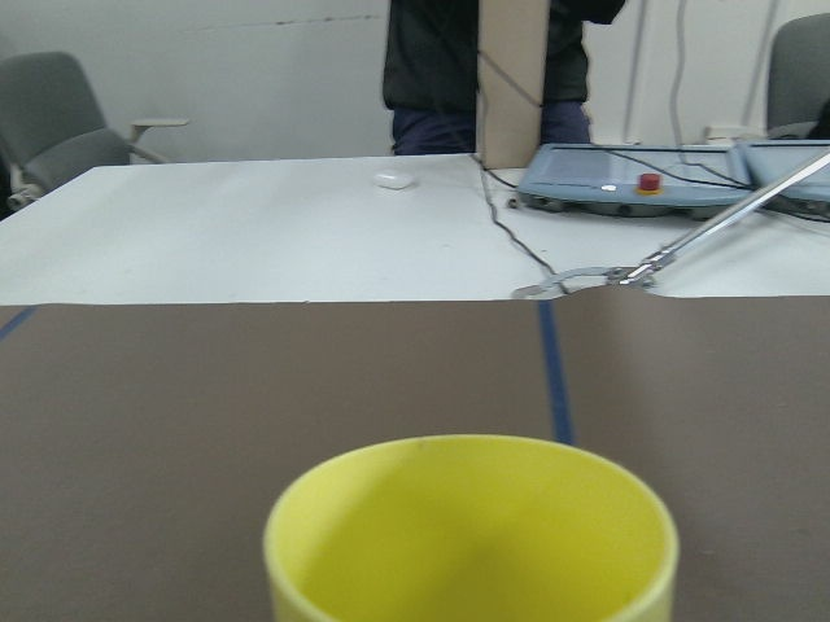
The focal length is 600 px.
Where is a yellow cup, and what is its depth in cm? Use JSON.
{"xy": [462, 528], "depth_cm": 14.2}
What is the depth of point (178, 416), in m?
0.345
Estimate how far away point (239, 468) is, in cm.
30.8
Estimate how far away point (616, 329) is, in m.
0.392
